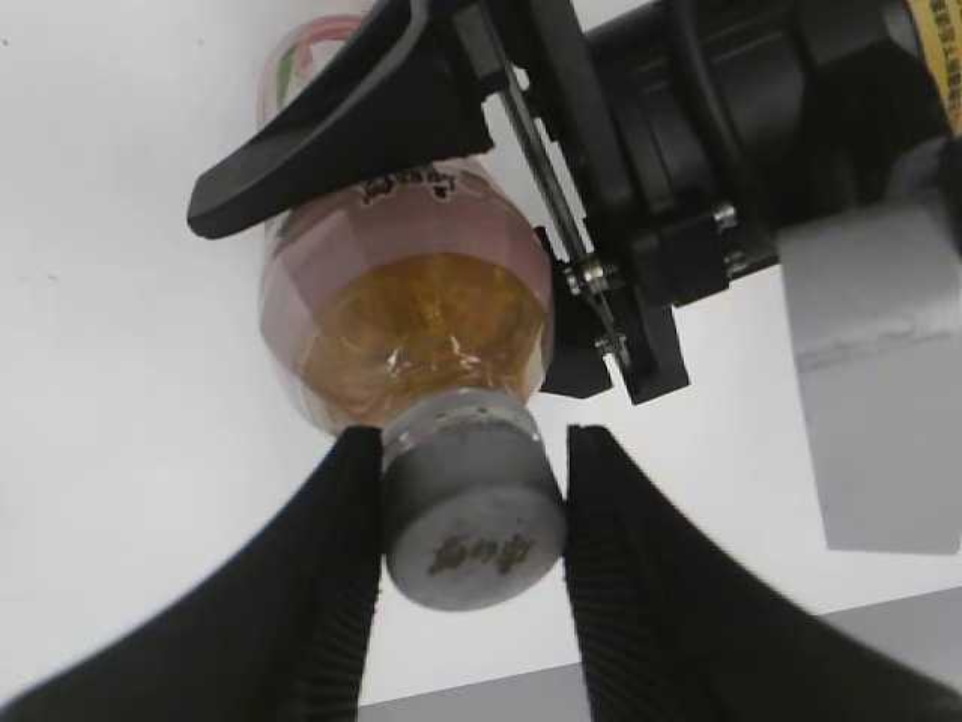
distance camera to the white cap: 110 mm
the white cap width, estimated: 27 mm
